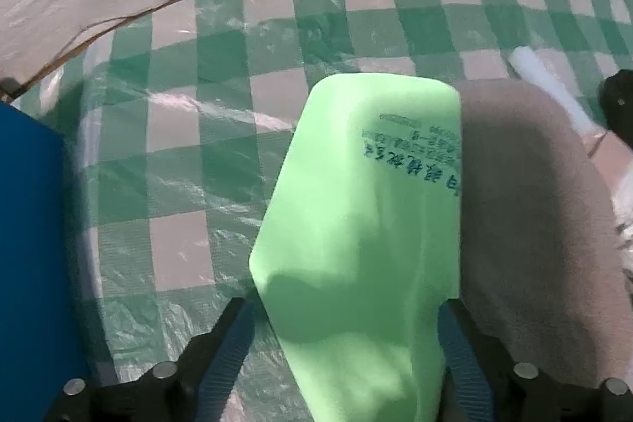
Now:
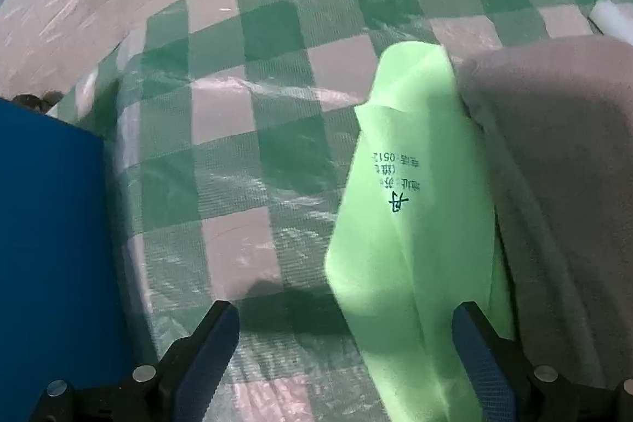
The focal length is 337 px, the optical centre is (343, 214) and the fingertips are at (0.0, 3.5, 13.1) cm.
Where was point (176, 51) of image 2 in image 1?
[138, 64]
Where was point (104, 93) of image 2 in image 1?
[68, 94]
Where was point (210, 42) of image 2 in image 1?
[169, 60]
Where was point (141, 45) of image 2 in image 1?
[107, 54]
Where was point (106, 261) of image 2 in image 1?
[59, 253]
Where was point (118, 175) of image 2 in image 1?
[77, 172]
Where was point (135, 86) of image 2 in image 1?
[99, 92]
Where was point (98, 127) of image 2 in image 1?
[60, 125]
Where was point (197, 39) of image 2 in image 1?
[157, 56]
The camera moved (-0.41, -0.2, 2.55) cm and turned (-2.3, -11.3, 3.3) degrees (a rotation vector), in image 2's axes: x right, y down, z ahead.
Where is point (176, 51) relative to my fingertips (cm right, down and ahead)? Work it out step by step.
Same point in image 1: (138, 64)
Lens distortion: too large to triangulate
Depth by eye ~ 13.8 cm
Right of the camera ~ -8.3 cm
Down from the camera ~ -8.1 cm
Offset = (right, down, depth) - fingertips = (-8.3, -8.1, 13.8) - (0.0, 3.5, 13.1) = (-8.3, -11.6, 0.7) cm
Between the fingers? no
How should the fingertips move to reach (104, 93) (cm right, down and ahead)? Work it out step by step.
Same point in image 1: (68, 94)
Lens distortion: too large to triangulate
Depth by eye ~ 15.5 cm
Right of the camera ~ -14.4 cm
Down from the camera ~ -7.3 cm
Offset = (right, down, depth) - fingertips = (-14.4, -7.3, 15.5) - (0.0, 3.5, 13.1) = (-14.4, -10.8, 2.4) cm
Between the fingers? no
